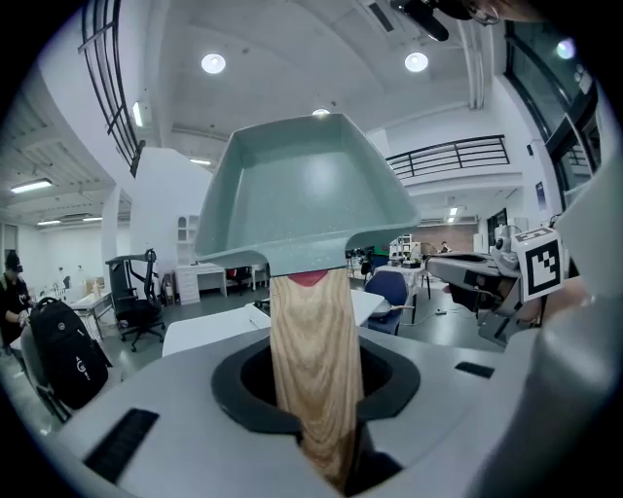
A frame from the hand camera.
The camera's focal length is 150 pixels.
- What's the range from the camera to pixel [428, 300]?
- The camera is separated from pixel [428, 300] by 2.31 m.
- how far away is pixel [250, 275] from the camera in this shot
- Pixel [250, 275] sits 3.55 m from the camera.
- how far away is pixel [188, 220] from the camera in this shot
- From where the picture was taken, pixel [188, 220] is about 2.61 m away.
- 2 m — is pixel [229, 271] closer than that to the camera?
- no
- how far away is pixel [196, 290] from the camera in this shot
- From the viewpoint of this photo, pixel [196, 290] is 2.48 m away.
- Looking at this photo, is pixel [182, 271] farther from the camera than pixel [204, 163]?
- no
